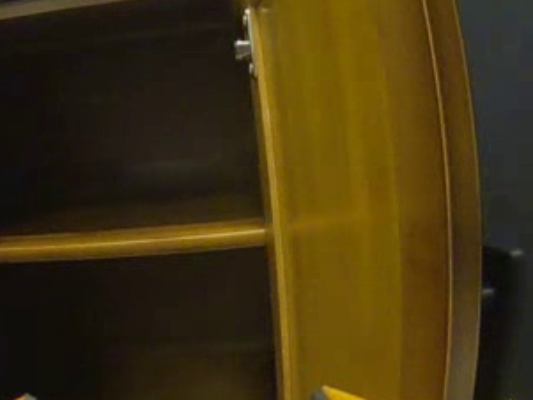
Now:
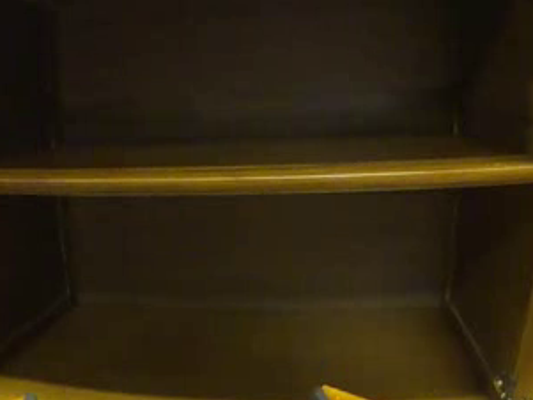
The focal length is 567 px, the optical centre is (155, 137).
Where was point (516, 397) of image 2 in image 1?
out of view
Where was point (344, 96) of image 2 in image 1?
[153, 157]
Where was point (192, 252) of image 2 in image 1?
[33, 305]
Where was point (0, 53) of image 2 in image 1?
out of view
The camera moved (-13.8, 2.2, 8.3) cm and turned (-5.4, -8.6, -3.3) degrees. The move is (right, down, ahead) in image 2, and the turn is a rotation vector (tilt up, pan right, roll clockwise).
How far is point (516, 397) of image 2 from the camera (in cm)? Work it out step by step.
Same point in image 1: out of view, so can't triangulate
Depth by eye ≈ 35.6 cm
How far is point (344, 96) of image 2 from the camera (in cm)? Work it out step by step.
Same point in image 1: (153, 157)
Lens distortion: too large to triangulate
Depth by eye ≈ 75.4 cm
